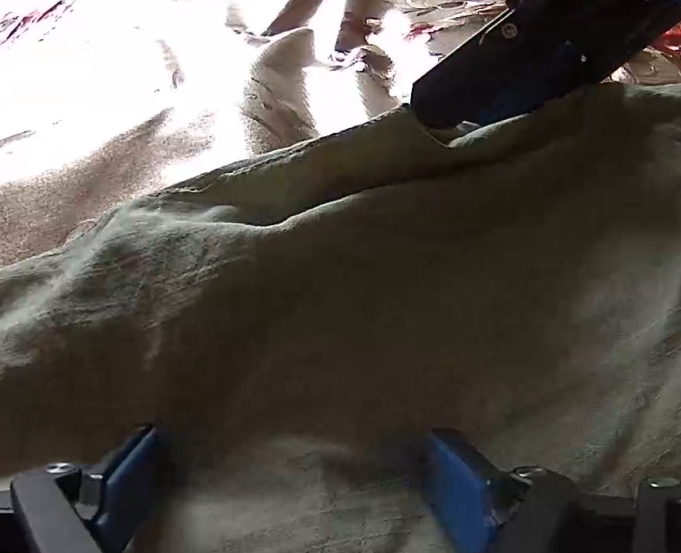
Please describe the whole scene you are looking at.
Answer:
I see a wrinkled greenish-grey cloth filling most of the view, much of it in shadow. Behind it is a rumpled, pale patterned cloth lit very brightly, with some reddish areas near the top. My two blue-tipped gripper fingers are at the bottom, and a dark mechanical part reaches in from the upper right.
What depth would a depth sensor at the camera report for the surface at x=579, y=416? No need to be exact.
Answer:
15cm.
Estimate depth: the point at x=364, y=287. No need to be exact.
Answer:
17cm.
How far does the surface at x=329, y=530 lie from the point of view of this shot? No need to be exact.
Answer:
13cm.
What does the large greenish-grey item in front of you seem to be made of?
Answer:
It seems to be made of thin woven cloth.
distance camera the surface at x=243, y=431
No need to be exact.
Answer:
14cm.
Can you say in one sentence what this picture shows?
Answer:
A piece of greenish-grey fabric lies spread over a lighter cloth, with the blue-tipped fingers of my gripper at the bottom and a black mechanical part touching the fabric's far edge.
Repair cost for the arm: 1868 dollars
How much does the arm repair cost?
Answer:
1868 dollars
